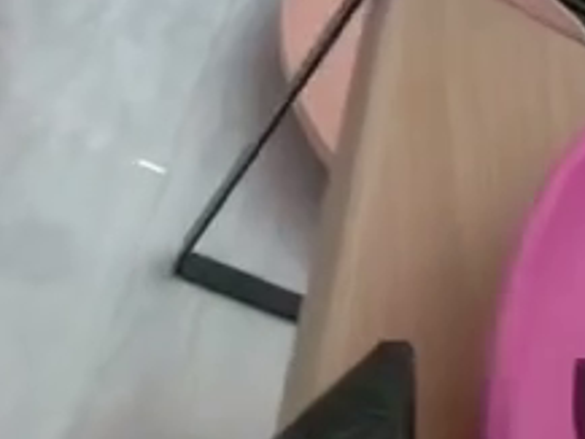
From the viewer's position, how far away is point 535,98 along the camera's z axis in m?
0.176

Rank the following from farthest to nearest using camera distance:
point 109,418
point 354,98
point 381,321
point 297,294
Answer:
point 297,294 → point 109,418 → point 354,98 → point 381,321

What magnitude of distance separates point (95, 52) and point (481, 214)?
8.20 inches

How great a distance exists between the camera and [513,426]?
0.339 feet

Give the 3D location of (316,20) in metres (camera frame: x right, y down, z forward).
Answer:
(0.011, -0.085, 0.375)

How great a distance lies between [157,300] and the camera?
0.927ft

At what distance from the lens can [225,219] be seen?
30.8 centimetres

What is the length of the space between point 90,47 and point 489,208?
0.209m

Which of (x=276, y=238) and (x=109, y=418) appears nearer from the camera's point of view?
(x=109, y=418)

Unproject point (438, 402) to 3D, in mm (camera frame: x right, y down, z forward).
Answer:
(22, 27, 127)

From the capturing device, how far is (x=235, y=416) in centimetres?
27.3

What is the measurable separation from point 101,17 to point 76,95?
4.0 cm

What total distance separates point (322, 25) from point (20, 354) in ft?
0.624

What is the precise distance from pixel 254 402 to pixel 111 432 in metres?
0.045

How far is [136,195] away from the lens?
11.78 inches

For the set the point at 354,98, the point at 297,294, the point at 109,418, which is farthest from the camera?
the point at 297,294

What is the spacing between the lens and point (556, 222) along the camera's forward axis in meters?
0.132

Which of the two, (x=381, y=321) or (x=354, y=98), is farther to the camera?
(x=354, y=98)

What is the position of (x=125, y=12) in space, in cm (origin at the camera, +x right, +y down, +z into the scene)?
(-6.2, -7.8, 33.9)

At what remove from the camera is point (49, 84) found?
12.13 inches

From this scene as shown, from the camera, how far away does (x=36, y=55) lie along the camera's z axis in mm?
312

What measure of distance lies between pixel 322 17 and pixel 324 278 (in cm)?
25.9
